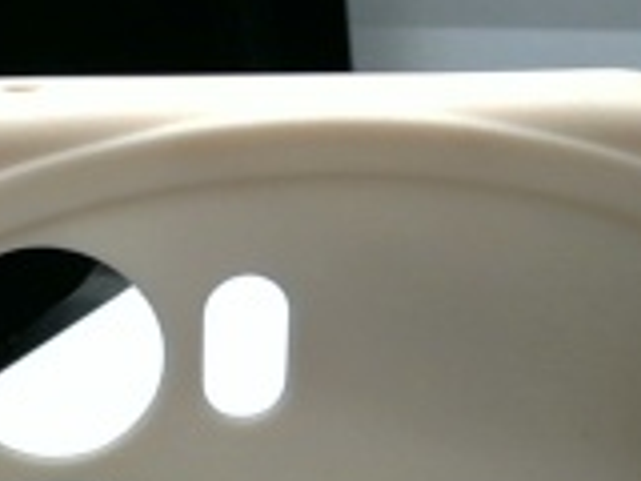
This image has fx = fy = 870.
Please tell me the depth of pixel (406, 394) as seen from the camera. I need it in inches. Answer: 2.9
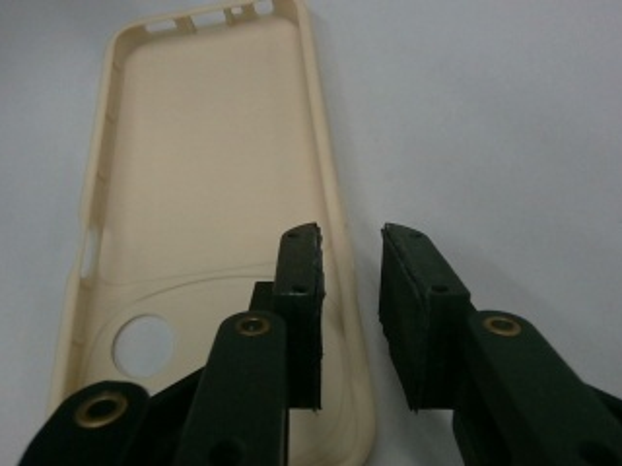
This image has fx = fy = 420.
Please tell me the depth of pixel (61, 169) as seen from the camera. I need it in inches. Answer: 6.1
